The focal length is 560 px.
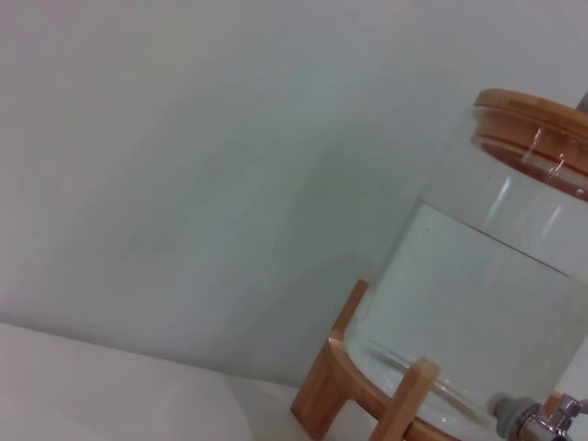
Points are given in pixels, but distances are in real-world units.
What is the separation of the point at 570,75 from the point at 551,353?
0.314m

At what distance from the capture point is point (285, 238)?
1.675 ft

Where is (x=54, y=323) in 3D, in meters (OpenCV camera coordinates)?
(-0.192, 0.083, 0.463)

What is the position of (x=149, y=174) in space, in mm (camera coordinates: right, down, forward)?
(-111, -39, 449)

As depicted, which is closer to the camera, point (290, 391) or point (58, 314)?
point (58, 314)

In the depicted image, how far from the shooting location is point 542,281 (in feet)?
1.161

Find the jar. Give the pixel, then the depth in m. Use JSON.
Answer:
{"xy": [487, 304], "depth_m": 0.364}

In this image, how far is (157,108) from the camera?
434mm

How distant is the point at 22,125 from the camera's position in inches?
16.03

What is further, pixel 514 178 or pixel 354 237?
pixel 354 237

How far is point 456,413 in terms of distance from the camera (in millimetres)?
376

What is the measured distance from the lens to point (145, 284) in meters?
0.479

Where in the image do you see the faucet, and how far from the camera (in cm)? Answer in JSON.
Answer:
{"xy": [542, 425], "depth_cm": 34.9}

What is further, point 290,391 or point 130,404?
point 290,391

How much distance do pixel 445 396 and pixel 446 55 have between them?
0.967 feet

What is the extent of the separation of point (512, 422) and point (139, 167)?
323 millimetres

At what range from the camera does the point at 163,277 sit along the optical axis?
1.581 ft

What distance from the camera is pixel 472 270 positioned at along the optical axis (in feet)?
1.195

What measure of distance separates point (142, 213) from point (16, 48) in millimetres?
148
